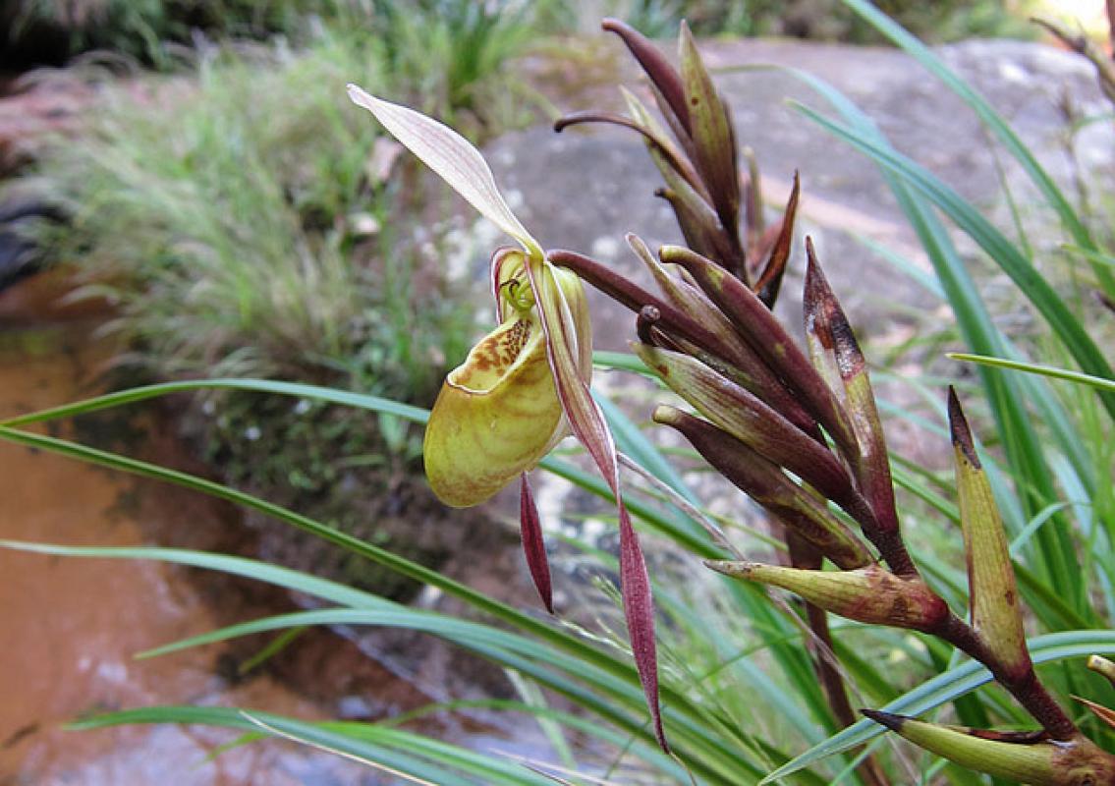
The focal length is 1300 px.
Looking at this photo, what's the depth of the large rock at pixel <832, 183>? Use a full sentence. Seen from the camera, the large rock at pixel <832, 183> lies at a depth of 1.708 meters.
